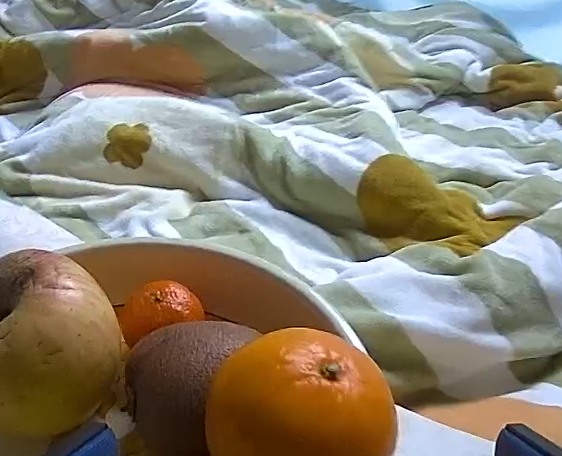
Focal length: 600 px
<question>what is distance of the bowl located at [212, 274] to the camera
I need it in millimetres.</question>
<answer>267</answer>
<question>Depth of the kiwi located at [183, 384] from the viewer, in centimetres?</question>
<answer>19.8</answer>
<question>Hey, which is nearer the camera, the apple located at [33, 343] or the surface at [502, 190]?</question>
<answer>apple located at [33, 343]</answer>
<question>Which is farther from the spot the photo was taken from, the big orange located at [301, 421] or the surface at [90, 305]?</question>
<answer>surface at [90, 305]</answer>
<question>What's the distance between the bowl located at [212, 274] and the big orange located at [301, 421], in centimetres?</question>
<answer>12.0</answer>
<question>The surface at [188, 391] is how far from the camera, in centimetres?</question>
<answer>19.7</answer>
